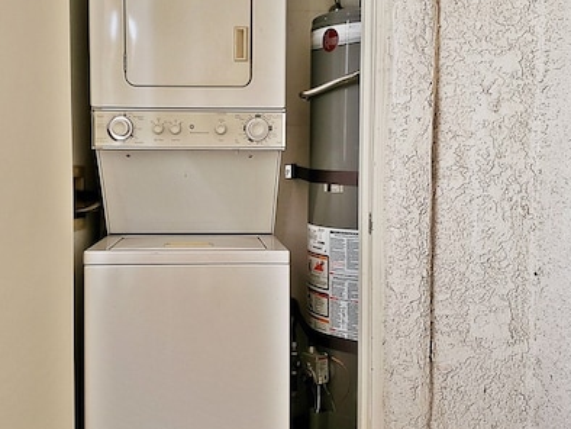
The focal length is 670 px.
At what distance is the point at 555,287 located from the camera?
1794 mm

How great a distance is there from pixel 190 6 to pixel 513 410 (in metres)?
1.53

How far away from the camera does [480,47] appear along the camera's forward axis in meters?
1.84

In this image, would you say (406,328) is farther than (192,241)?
No

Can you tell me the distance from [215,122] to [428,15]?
74 cm

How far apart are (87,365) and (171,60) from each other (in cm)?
98

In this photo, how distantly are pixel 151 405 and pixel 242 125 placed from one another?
913mm

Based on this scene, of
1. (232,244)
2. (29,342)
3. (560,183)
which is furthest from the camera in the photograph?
(232,244)

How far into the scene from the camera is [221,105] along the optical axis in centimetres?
216

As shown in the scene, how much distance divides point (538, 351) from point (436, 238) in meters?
0.40

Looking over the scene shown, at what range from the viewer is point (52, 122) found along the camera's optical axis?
5.33 feet

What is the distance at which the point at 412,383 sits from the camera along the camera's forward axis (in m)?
1.87

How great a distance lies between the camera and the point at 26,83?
1466 millimetres

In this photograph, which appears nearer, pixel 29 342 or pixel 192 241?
pixel 29 342

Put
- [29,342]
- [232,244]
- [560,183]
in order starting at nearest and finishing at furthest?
[29,342], [560,183], [232,244]

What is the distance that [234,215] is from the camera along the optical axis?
236 centimetres

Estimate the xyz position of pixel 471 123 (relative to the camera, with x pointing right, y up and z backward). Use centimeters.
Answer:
(50, 24, -186)

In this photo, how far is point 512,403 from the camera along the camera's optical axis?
75.1 inches

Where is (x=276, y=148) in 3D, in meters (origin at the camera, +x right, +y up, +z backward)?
(-0.03, 0.22, -2.20)

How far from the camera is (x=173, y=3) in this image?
6.95ft

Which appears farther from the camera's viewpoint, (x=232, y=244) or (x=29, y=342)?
(x=232, y=244)

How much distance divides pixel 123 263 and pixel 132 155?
1.57ft

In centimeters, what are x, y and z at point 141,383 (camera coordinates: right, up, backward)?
(-41, -48, -191)
